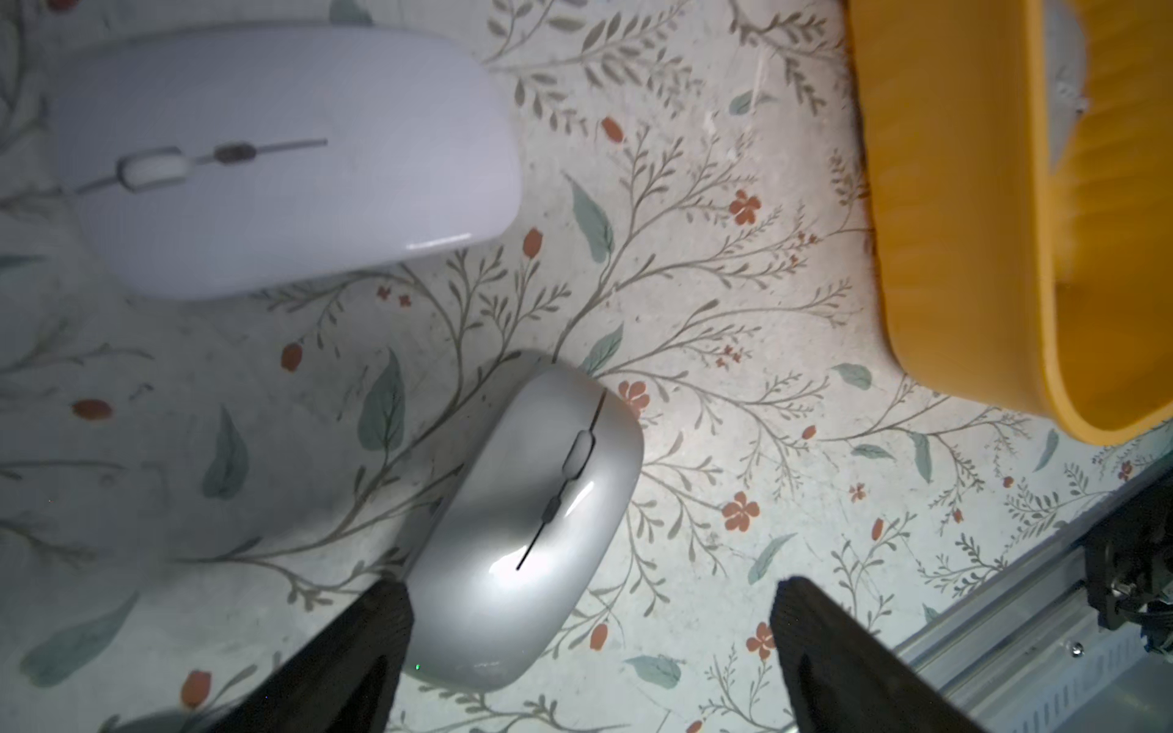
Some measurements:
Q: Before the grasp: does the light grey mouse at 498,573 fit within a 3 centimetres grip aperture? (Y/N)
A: N
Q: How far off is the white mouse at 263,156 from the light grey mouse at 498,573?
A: Approximately 12.3 centimetres.
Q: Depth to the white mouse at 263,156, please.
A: Depth: 9.9 centimetres.
